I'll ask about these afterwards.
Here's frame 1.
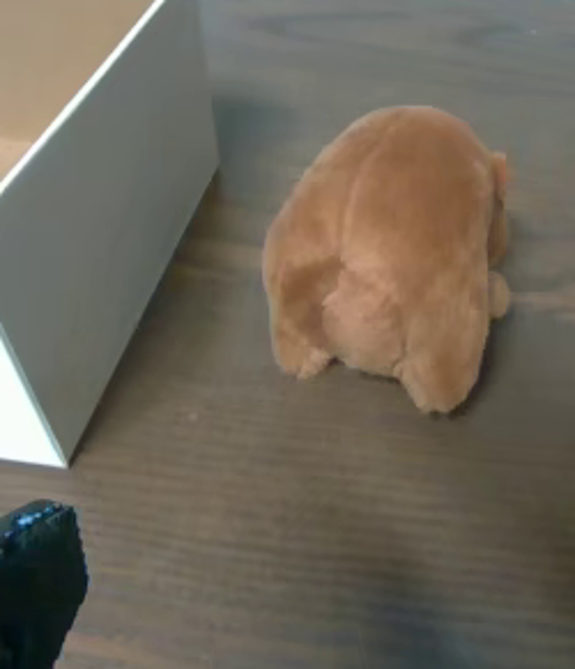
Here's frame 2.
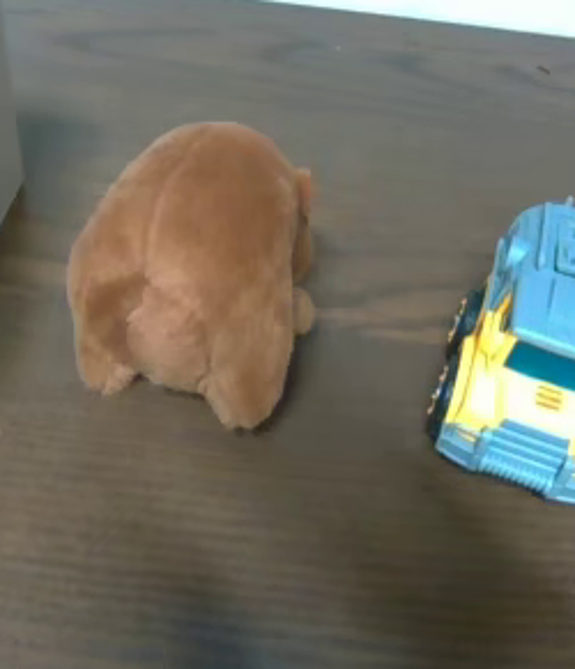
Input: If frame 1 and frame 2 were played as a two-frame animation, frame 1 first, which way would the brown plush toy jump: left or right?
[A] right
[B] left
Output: [B]
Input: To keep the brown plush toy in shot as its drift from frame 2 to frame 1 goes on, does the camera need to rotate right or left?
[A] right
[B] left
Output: [A]
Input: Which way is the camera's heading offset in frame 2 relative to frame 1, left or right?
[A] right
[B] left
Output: [A]
